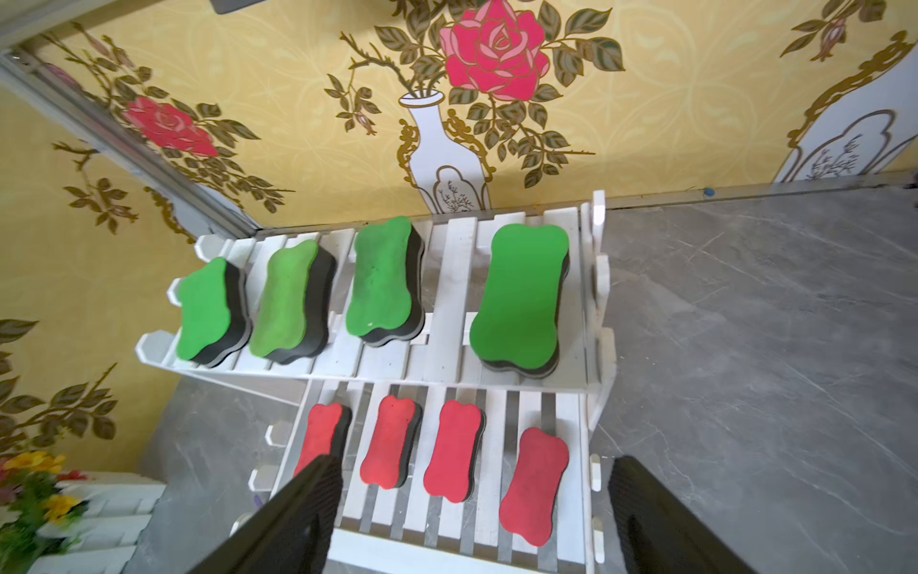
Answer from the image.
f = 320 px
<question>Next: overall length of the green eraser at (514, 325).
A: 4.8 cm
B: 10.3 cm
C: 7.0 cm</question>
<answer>C</answer>
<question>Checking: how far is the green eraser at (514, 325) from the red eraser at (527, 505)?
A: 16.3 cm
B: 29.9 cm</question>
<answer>A</answer>
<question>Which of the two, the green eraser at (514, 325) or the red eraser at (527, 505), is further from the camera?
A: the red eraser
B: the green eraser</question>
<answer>A</answer>
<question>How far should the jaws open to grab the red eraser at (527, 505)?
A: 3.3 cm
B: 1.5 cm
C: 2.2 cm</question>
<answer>A</answer>
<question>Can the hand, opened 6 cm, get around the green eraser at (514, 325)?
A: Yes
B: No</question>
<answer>A</answer>
